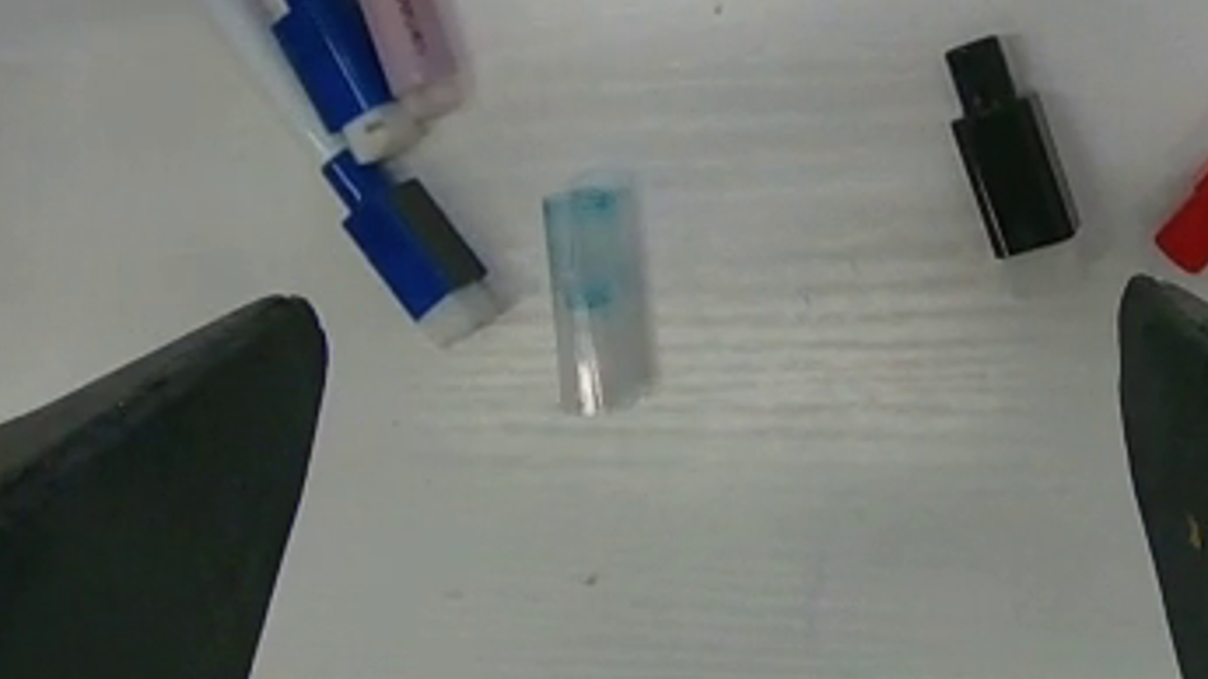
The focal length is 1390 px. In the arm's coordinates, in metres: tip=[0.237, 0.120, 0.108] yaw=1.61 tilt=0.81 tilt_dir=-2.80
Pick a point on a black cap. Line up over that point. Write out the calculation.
Black cap: at (1010, 155)
Where the gripper would land: (889, 209)
Gap right in the image ≈ 0.020 m
Gap up in the image ≈ 0.010 m
Image right, in the arm's axes = (cos(yaw), sin(yaw)) = (cos(1.61), sin(1.61)) = (-0.039, 0.999)
Image up, in the arm's axes = (-sin(yaw), cos(yaw)) = (-0.999, -0.039)
Move = gap right * image right + gap up * image up = 0.020 * (-0.039, 0.999) + 0.010 * (-0.999, -0.039) = (-0.011, 0.020) m
Goal = tip + move = (0.237, 0.120) + (-0.011, 0.020) = (0.226, 0.140) m
Distance to move = sqrt((-0.011)^2 + 0.020^2) = 0.023 m
Already lined up (within 0.02 m)? 0.023 >= 0.02, so no
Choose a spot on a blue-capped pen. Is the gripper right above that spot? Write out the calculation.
Blue-capped pen: at (393, 222)
Where the gripper would land: (889, 209)
Gap right in the image ≈ -0.086 m
Gap up in the image ≈ -0.004 m
Image right, in the arm's axes = (cos(yaw), sin(yaw)) = (cos(1.61), sin(1.61)) = (-0.039, 0.999)
Image up, in the arm's axes = (-sin(yaw), cos(yaw)) = (-0.999, -0.039)
Move = gap right * image right + gap up * image up = -0.086 * (-0.039, 0.999) + (-0.004) * (-0.999, -0.039) = (0.007, -0.086) m
Goal = tip + move = (0.237, 0.120) + (0.007, -0.086) = (0.244, 0.034) m
Distance to move = sqrt(0.007^2 + (-0.086)^2) = 0.086 m
Lined up (within 0.02 m)? 0.086 >= 0.02, so no
